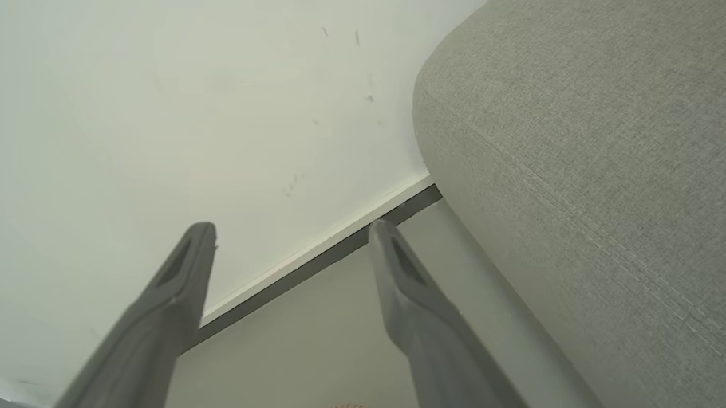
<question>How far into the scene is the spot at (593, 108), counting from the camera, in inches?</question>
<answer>10.6 in</answer>
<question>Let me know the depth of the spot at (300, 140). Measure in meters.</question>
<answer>0.645 m</answer>
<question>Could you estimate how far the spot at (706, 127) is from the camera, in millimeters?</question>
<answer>217 mm</answer>
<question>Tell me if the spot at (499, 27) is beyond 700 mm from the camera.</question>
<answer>no</answer>
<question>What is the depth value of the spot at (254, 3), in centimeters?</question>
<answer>51.6 cm</answer>
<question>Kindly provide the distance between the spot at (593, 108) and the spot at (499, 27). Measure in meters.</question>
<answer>0.158 m</answer>
